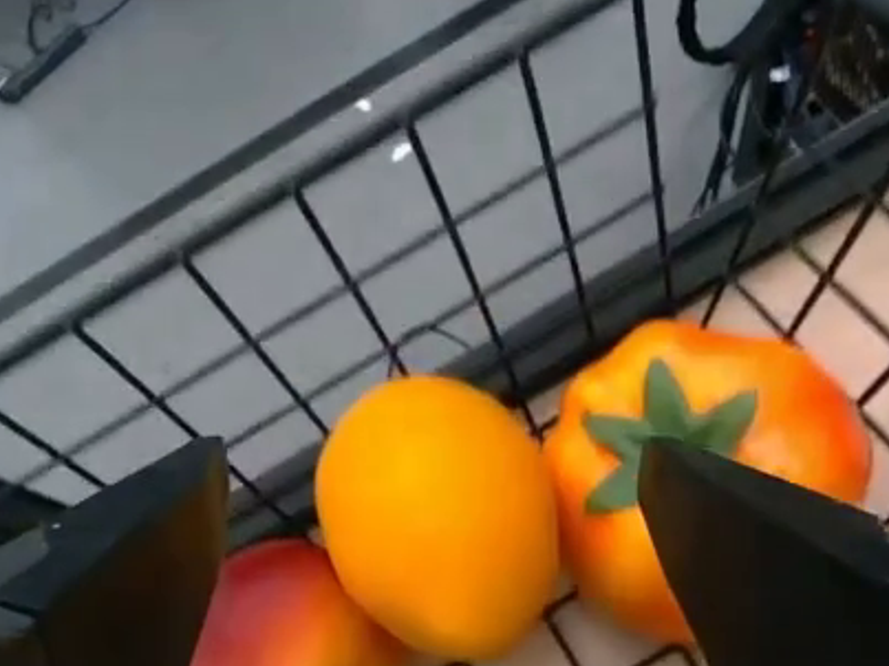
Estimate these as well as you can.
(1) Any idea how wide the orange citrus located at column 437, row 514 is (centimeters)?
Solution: 5.6 centimeters
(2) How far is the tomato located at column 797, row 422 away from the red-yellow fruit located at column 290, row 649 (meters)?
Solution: 0.128 meters
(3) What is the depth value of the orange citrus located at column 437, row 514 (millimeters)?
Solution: 156 millimeters
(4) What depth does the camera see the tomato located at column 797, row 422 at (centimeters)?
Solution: 16.0 centimeters
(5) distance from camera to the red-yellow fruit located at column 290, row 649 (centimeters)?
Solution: 17.0 centimeters
